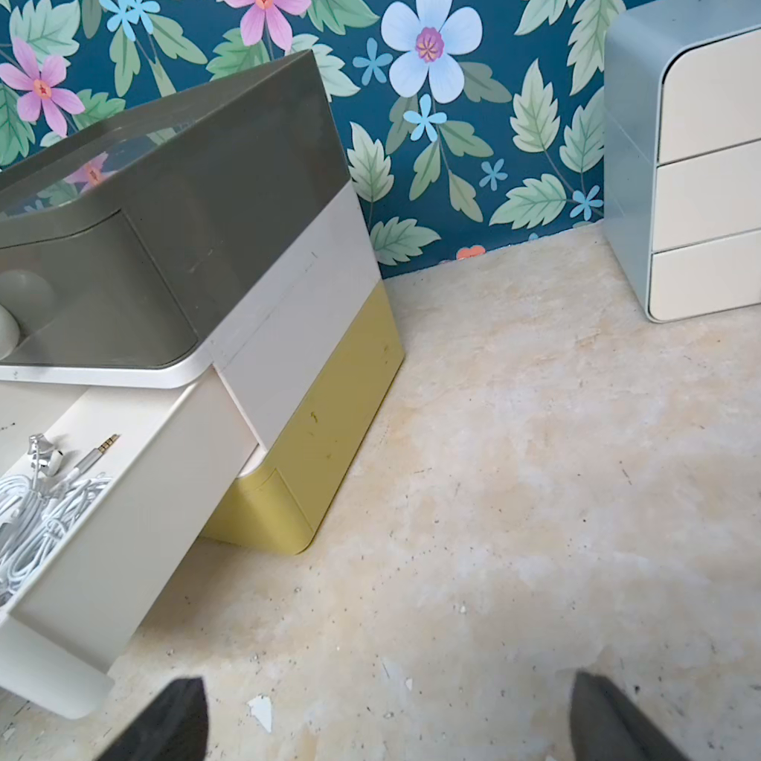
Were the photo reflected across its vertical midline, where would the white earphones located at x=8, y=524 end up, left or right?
right

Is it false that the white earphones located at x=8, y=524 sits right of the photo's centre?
yes

